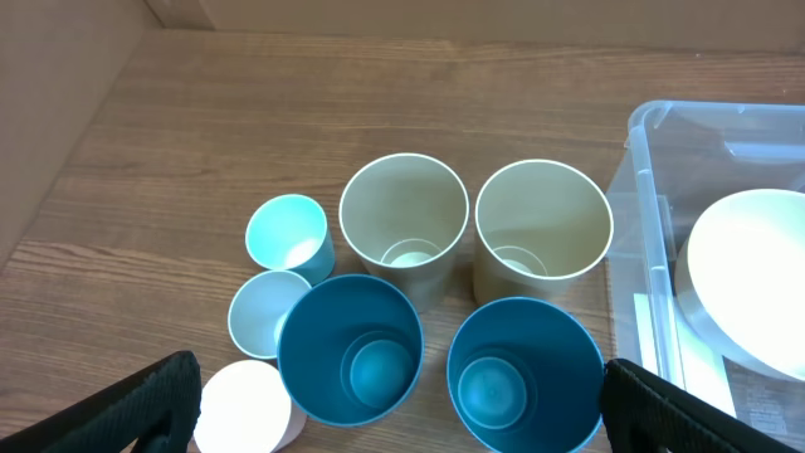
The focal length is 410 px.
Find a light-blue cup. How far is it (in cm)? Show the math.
Position in the image: (289, 240)
Opposite edges: (251, 220), (334, 248)
Span in the image = sqrt((334 - 251)^2 + (248 - 220)^2) = 88 px
Physical span ≈ 8.3 cm
Depth = focal length * physical span / span in the image = 410 * 8.3 / 88 = 38.7 cm
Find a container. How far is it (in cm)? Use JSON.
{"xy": [711, 150], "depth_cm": 37.4}
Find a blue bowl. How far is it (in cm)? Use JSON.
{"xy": [350, 356], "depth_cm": 37.3}
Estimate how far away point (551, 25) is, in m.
0.542
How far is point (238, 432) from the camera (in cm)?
29.7
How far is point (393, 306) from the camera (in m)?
0.293
